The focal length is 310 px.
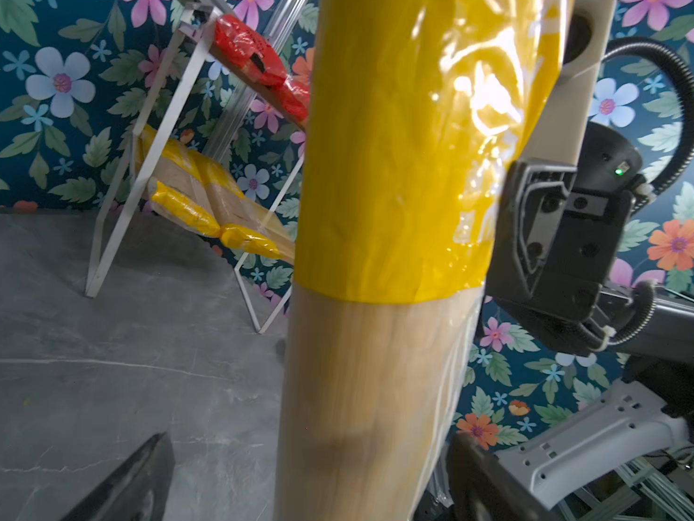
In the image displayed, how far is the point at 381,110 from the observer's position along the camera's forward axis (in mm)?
64

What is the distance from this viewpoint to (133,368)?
349 millimetres

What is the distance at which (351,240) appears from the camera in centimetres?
6.9

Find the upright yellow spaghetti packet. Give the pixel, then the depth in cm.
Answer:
(393,183), 6.7 cm

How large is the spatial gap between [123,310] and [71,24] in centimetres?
35.6

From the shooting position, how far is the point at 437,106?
2.61 inches

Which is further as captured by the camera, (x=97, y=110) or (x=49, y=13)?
(x=97, y=110)

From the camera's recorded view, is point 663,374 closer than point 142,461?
No

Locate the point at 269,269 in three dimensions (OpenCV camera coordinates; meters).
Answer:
(-0.203, 0.024, 0.786)

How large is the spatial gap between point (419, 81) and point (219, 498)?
38.5 cm

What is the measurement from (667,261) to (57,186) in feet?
3.534

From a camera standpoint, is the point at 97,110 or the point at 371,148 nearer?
the point at 371,148

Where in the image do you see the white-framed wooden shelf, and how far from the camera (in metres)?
(128, 207), 0.354 metres

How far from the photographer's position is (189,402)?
36.7cm

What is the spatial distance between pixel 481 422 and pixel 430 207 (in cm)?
80.3

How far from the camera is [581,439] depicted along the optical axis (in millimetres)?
381

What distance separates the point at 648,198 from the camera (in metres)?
0.187

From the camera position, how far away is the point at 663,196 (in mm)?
626

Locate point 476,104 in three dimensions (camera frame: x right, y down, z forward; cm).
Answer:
(2.8, -3.1, 7.3)
